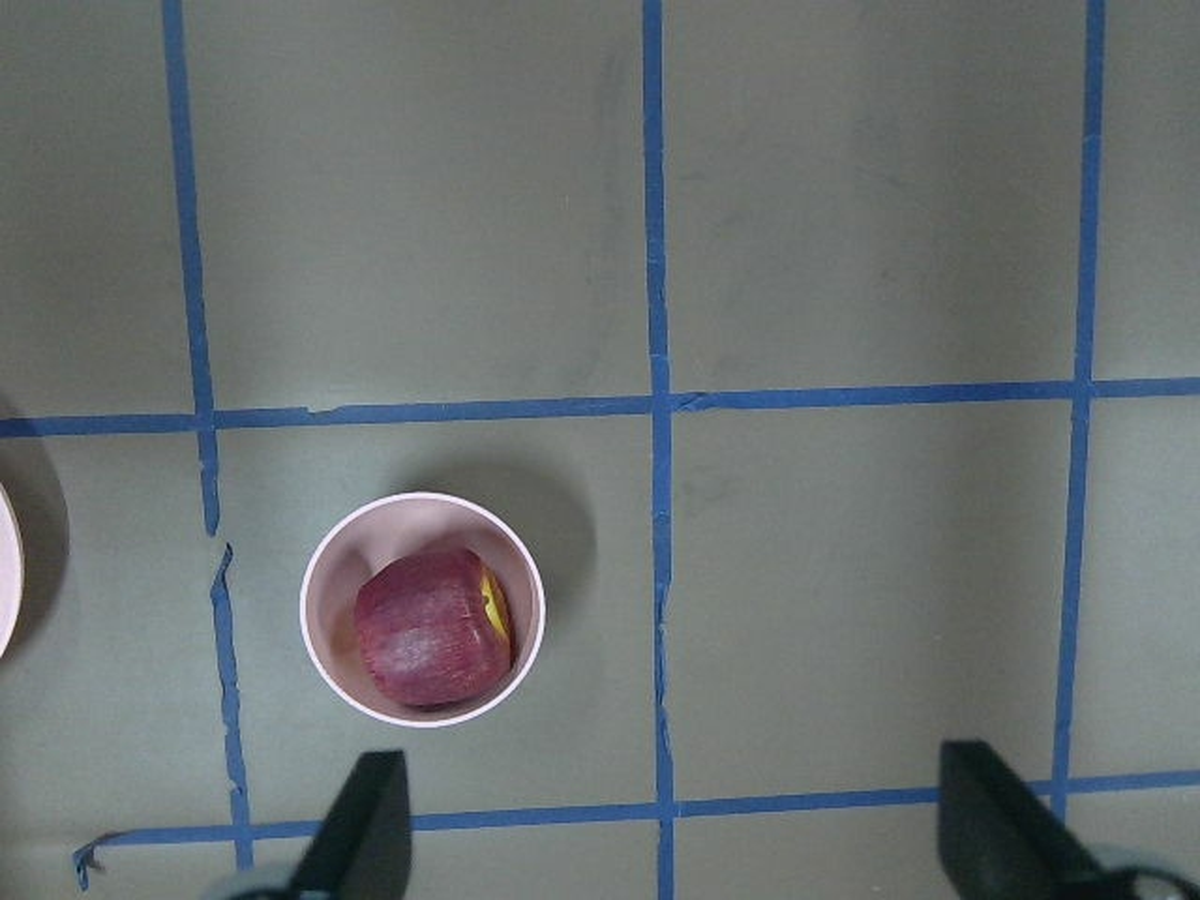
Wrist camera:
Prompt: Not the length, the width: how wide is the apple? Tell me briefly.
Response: Something like 3.0 inches.

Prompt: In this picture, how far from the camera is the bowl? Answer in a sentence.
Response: It's about 17.2 inches away.

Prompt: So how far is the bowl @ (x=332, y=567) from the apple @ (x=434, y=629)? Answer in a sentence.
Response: It's about 2.5 inches.

